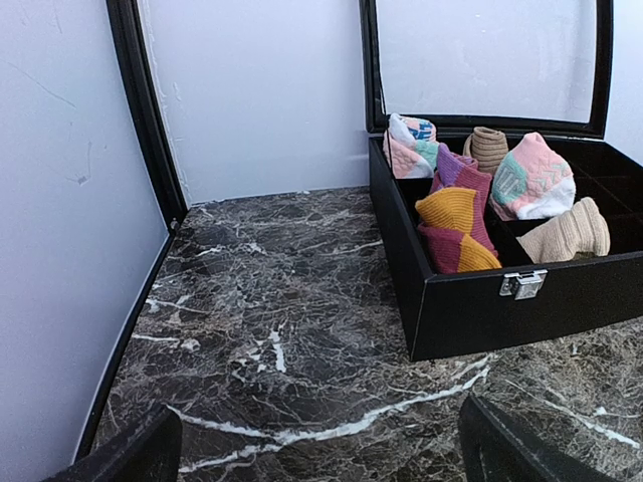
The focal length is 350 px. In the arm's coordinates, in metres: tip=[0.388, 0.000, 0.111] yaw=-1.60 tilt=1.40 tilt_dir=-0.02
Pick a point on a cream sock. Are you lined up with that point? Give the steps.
Cream sock: pixel (577, 231)
Where the gripper would land if it went straight down: below the image
Error right in the image ~ 0.177 m
Error up in the image ~ 0.114 m
Image right, in the arm's axes = (cos(yaw), sin(yaw)) = (cos(-1.60), sin(-1.60)) = (-0.029, -1.000)
Image up, in the arm's axes = (-sin(yaw), cos(yaw)) = (1.000, -0.029)
Move = error right * image right + error up * image up = 0.177 * (-0.029, -1.000) + 0.114 * (1.000, -0.029) = (0.109, -0.180) m
Goal = tip + move = (0.388, 0.000) + (0.109, -0.180) = (0.497, -0.180) m
Distance to move = sqrt(0.109**2 + (-0.180)**2) = 0.210 m
Lined up (within 0.02 m)? 0.210 >= 0.02, so no
